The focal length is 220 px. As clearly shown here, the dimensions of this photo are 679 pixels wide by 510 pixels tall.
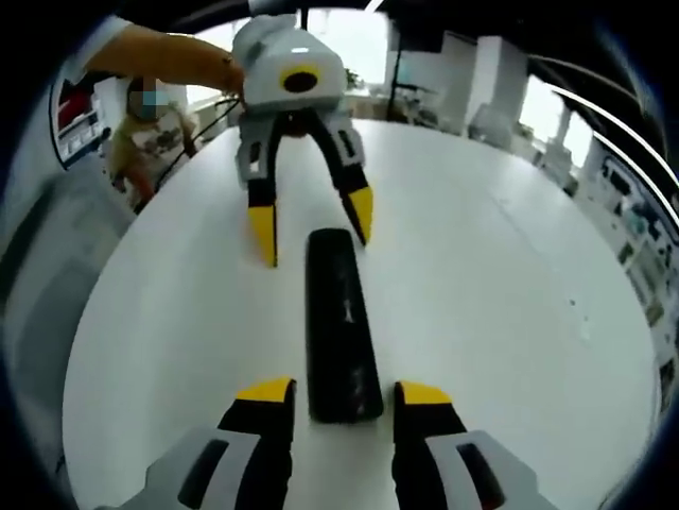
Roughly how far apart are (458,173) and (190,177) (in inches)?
19.29

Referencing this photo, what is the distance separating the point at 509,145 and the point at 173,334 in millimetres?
2891

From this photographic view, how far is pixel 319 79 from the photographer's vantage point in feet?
0.352

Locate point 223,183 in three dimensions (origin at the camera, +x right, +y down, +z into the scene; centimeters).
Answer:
(-17.8, -13.2, 28.5)

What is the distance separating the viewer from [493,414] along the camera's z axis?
0.352 ft

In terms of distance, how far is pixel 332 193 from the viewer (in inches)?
10.38

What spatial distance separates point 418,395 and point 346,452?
2.36 inches

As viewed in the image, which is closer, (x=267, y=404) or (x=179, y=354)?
(x=267, y=404)

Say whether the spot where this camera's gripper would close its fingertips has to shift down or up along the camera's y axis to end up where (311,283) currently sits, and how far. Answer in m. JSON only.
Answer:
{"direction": "up", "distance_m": 0.047}

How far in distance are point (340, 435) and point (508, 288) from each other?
20.1cm

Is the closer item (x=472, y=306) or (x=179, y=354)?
(x=179, y=354)

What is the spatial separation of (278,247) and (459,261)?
0.175m

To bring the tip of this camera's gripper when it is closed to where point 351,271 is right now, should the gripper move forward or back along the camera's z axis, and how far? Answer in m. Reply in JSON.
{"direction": "forward", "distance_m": 0.038}

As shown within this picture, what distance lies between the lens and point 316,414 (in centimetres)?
10.6

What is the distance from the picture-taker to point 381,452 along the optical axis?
9.9cm

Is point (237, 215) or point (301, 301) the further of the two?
point (237, 215)

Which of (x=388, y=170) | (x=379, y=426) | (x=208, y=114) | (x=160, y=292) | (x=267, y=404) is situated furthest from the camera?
(x=208, y=114)

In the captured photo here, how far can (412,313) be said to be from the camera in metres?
0.162

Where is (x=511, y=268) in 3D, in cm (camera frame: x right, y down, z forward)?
(19.0, -0.3, 19.9)

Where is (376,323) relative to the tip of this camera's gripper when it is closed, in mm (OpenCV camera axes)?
(13, -18, 28)

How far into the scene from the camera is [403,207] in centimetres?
25.3

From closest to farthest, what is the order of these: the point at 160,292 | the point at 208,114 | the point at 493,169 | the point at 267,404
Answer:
the point at 267,404 → the point at 160,292 → the point at 493,169 → the point at 208,114

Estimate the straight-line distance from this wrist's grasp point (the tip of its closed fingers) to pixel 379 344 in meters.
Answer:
0.023

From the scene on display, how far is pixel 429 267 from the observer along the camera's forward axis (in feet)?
0.633

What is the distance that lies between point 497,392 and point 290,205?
26.9 centimetres

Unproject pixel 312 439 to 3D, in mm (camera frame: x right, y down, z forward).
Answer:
(-17, 98, 103)

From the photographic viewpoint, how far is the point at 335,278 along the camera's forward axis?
158 millimetres
